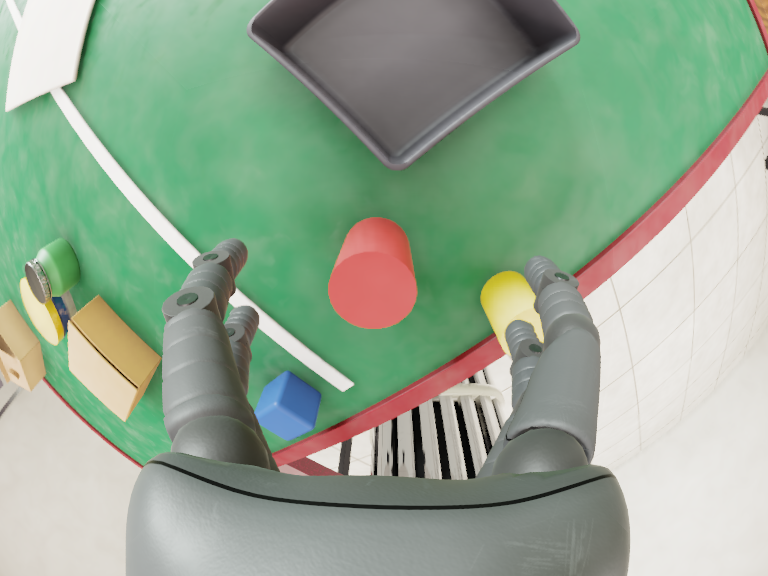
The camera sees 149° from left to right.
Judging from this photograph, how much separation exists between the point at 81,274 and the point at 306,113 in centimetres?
32.2

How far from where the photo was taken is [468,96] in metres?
0.143

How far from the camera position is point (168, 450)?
39.0cm

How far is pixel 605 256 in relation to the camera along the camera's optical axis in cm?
18.5

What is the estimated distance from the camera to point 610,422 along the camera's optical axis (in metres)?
1.627

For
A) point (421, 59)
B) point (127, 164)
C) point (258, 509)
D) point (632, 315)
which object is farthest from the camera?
point (632, 315)

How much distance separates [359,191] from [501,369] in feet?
4.355

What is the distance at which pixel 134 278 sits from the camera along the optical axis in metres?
0.211

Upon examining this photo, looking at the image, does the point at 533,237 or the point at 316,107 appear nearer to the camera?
the point at 316,107

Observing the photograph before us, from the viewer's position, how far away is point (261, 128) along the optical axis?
15.6 cm

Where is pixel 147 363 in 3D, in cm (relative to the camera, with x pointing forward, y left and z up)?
(23.9, 25.8, -8.2)

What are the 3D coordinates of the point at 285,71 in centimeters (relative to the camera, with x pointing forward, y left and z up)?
(13.9, 6.1, 13.3)

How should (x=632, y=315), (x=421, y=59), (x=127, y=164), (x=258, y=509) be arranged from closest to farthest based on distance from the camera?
(x=258, y=509) < (x=421, y=59) < (x=127, y=164) < (x=632, y=315)

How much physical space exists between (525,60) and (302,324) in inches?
9.85

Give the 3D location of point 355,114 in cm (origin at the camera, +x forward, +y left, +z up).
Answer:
(15.1, 1.7, 10.2)

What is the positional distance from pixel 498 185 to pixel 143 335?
1.211ft

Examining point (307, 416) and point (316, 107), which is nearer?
point (316, 107)

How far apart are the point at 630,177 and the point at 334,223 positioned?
232 mm

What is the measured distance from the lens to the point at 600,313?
1129 mm

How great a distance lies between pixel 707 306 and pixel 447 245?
2362mm

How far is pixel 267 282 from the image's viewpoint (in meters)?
0.211

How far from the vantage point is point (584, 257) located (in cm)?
19.5
